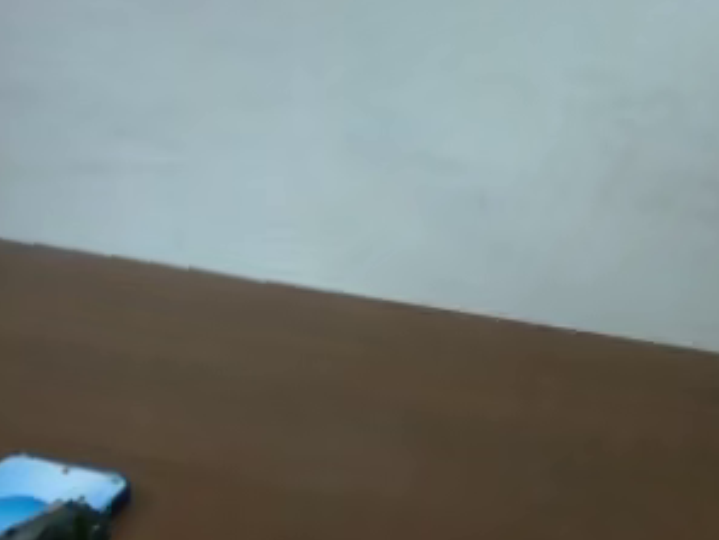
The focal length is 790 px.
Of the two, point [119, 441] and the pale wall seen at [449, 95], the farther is the pale wall seen at [449, 95].
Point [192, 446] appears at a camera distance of 47 cm.
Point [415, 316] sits 65 cm from the camera.
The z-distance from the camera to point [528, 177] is 60 cm.
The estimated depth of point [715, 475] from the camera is 45 cm.
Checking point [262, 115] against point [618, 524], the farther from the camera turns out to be point [262, 115].
